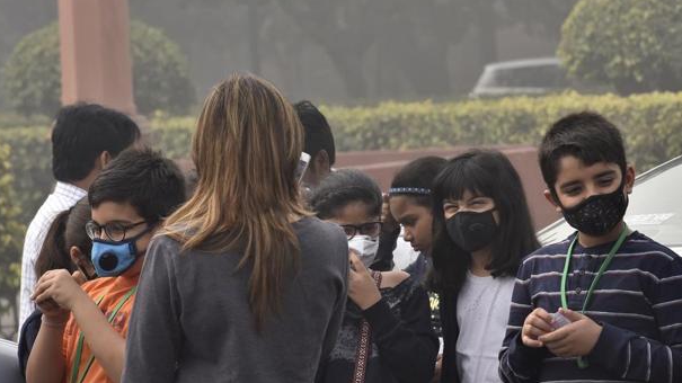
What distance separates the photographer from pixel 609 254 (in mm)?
5257

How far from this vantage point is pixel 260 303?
4561mm

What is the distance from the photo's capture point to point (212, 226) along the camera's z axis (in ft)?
15.0

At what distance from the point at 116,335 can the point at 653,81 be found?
2582 centimetres

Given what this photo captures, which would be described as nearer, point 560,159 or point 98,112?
point 560,159

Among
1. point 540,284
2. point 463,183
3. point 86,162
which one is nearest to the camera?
point 540,284

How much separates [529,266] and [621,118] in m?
19.8

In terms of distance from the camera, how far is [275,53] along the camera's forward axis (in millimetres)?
62535

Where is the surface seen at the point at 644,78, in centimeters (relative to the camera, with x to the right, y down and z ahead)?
(407, -152, 3019)

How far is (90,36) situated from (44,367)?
668 inches

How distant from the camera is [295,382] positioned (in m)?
4.71

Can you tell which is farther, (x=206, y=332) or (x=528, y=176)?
(x=528, y=176)

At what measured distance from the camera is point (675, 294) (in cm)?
511

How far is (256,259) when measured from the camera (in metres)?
4.55

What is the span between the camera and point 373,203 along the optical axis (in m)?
6.74

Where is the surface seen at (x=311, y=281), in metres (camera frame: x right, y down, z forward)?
(-0.06, 0.19, 4.74)

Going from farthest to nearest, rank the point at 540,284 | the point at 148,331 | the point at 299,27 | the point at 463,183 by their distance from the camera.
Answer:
1. the point at 299,27
2. the point at 463,183
3. the point at 540,284
4. the point at 148,331

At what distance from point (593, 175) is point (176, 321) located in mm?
1225

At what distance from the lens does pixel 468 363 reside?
6.37 metres

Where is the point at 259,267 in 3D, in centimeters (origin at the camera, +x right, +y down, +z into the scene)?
(-16, 15, 454)

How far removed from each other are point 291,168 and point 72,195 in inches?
128

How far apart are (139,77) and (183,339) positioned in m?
30.5
